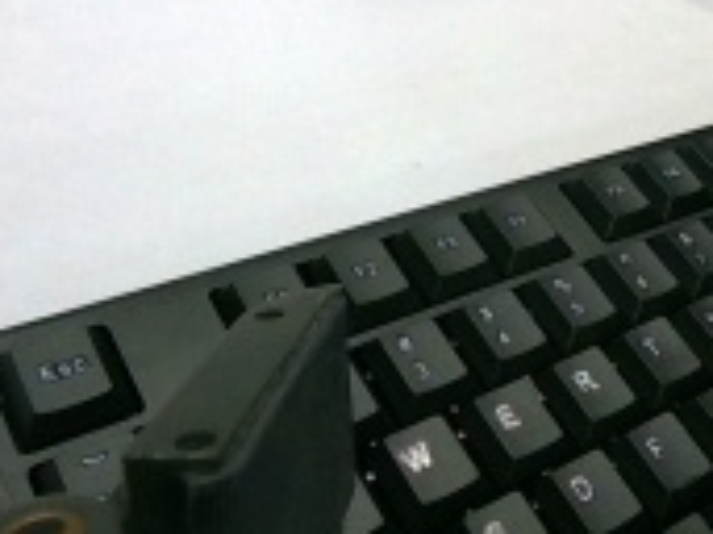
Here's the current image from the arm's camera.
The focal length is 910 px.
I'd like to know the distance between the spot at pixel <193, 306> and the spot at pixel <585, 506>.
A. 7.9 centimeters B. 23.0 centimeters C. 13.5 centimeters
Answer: A
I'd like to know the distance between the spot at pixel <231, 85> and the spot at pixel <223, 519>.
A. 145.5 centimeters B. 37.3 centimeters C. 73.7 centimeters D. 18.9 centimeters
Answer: D
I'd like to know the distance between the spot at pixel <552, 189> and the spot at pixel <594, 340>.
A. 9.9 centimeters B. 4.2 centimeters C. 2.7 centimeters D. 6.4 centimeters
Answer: B
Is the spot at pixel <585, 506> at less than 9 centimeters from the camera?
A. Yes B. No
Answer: B
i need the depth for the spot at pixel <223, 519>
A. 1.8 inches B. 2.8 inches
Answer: B
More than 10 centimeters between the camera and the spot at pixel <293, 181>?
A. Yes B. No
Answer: A
